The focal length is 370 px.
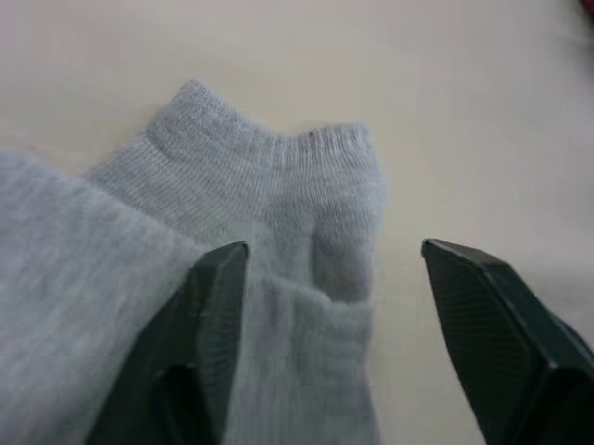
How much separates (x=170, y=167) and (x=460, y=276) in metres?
0.09

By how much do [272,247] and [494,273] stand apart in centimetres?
5.6

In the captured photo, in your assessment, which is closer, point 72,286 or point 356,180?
point 72,286

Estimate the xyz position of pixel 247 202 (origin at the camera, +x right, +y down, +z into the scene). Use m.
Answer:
(-0.015, -0.006, 0.109)

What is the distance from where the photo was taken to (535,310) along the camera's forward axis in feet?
0.21

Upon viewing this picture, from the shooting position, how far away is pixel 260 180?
121mm

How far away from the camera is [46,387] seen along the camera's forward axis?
6.7 cm

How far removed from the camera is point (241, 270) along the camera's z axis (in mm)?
81

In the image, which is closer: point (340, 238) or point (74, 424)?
point (74, 424)

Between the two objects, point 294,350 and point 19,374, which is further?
point 294,350

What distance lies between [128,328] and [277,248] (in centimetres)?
4.3

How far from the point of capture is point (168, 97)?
0.12m

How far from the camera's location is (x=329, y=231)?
0.12 meters

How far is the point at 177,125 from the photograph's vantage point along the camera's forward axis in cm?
11.5

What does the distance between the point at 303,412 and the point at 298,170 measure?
73 millimetres

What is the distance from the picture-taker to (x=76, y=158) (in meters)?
0.10

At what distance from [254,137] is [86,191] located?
0.186 feet

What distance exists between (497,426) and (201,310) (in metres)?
0.06

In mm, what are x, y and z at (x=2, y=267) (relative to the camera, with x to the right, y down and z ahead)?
(-60, 9, 72)

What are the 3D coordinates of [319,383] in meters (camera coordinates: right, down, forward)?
(0.006, 0.040, 0.089)

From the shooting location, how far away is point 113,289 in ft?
0.26
